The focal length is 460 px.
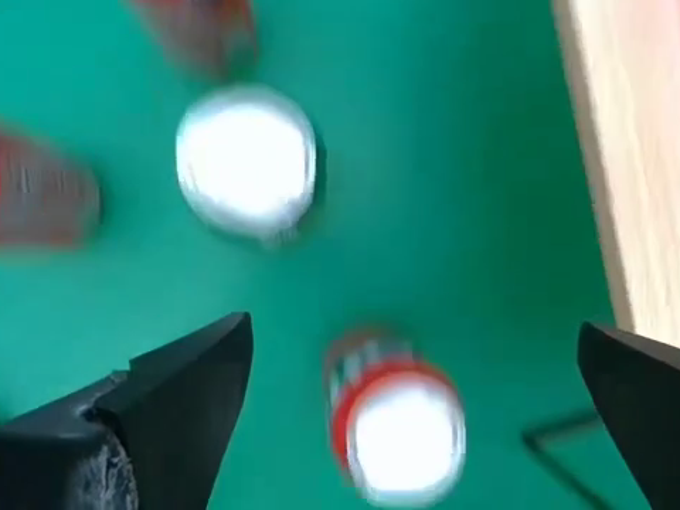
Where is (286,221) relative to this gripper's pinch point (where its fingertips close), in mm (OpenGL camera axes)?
(-38, 33, -74)

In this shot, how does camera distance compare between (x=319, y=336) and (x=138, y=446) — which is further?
(x=319, y=336)

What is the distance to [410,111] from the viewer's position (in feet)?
1.029

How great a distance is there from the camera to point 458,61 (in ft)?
1.035

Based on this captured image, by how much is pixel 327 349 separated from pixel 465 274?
10.9 centimetres

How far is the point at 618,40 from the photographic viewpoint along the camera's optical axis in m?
0.171

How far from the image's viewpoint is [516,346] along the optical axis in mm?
323

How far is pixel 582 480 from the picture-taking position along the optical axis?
330 mm

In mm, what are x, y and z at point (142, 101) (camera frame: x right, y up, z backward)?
(-124, 97, -297)

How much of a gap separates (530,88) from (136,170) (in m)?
0.273

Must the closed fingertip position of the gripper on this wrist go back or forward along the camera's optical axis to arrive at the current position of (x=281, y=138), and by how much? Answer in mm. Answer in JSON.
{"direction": "forward", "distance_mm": 70}

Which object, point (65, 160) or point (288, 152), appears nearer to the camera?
point (288, 152)

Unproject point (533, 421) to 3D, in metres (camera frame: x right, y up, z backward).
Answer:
(0.142, -0.122, -0.326)

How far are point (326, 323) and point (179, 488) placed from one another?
234 millimetres

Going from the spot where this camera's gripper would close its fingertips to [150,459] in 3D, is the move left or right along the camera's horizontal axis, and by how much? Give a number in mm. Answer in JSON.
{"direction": "left", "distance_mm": 45}

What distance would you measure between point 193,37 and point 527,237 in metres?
0.253

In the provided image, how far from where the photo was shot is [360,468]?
192 millimetres

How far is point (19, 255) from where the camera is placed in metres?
0.292

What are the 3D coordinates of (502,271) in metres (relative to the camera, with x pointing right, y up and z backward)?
(0.116, -0.012, -0.321)

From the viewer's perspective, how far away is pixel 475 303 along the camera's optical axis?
32.0 cm

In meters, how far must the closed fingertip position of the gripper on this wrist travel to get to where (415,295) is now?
0.211

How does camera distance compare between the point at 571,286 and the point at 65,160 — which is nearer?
the point at 65,160

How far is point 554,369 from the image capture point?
0.326m

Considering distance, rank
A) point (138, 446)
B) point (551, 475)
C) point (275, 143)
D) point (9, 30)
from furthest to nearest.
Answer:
point (551, 475)
point (9, 30)
point (275, 143)
point (138, 446)

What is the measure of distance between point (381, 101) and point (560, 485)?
1.014ft

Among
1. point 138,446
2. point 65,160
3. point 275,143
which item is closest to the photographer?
point 138,446

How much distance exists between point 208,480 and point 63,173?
0.691ft
